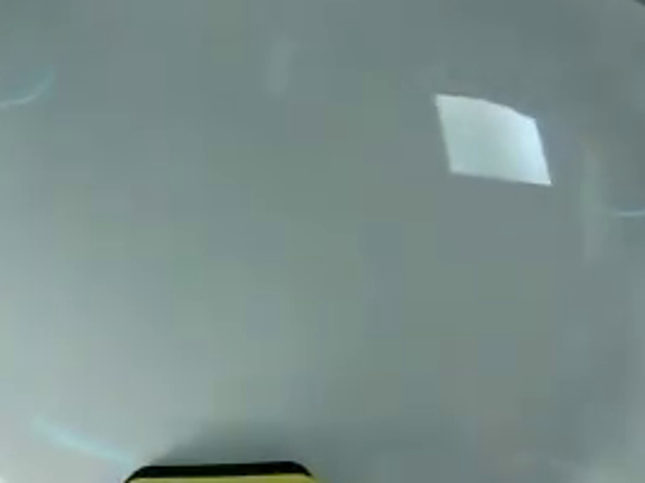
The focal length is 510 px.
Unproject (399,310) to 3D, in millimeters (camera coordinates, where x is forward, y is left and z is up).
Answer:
(132, -20, -17)

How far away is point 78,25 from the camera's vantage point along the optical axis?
14.1 cm

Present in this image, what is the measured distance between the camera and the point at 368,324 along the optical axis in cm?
12.9

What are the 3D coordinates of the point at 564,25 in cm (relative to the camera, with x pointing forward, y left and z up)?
(17.8, -9.9, 9.3)

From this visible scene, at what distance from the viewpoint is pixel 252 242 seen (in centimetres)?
12.9

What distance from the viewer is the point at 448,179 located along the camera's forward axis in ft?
0.476

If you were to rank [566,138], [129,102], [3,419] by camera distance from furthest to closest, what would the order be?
[566,138]
[129,102]
[3,419]

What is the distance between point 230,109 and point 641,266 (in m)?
0.142

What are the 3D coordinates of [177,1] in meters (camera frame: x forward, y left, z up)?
(0.148, 0.041, 0.080)

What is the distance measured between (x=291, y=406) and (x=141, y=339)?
0.134 feet

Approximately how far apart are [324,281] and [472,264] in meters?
0.043

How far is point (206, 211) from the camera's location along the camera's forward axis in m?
0.130

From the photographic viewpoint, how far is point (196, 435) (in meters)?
0.114

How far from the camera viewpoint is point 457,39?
162 millimetres

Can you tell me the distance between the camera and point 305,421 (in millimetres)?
120

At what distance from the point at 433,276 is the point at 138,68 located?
101 mm

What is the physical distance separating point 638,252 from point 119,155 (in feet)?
0.549

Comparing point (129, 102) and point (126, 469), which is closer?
point (126, 469)

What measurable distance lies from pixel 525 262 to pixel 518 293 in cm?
1.0

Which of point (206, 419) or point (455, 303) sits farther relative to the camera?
point (455, 303)

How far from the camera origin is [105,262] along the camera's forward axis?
0.399 feet

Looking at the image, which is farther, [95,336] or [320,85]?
[320,85]

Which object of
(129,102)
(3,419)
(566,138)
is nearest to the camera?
(3,419)
